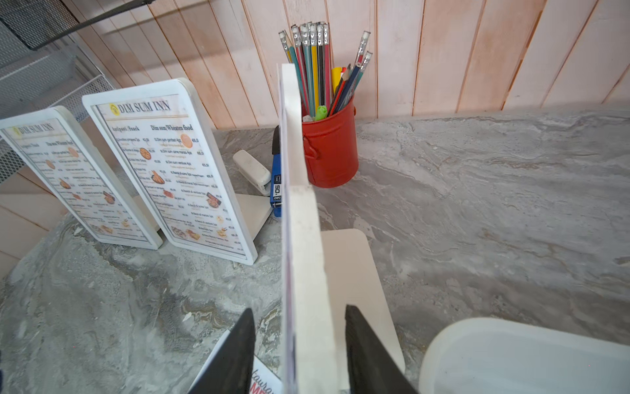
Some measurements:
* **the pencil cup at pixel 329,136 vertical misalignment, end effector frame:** 2.4 centimeters up
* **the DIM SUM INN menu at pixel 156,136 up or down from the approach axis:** up
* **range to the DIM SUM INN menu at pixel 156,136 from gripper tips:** 23.4 centimeters
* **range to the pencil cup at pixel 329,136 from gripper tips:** 22.6 centimeters
